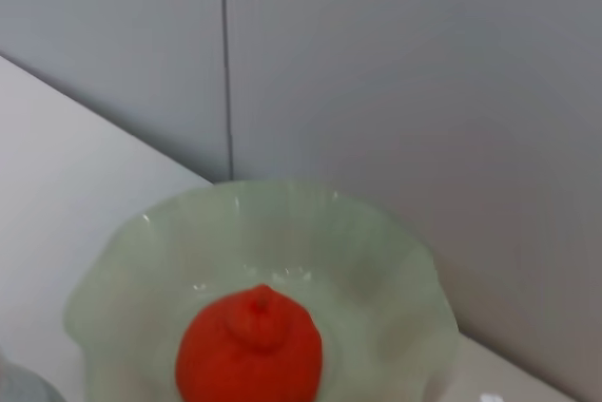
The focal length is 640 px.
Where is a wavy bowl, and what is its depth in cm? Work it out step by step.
Location: (134, 286)
Opposite edges: (85, 381), (439, 283)
Size in pixels = sqrt((439 - 85)^2 + (381 - 283)^2) = 367 px
Physical size ≈ 20.5 cm
Depth = focal length * physical size / size in pixels = 640 * 20.5 / 367 = 35.7 cm
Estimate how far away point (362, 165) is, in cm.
42.2
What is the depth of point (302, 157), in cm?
45.4
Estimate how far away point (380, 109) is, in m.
0.387
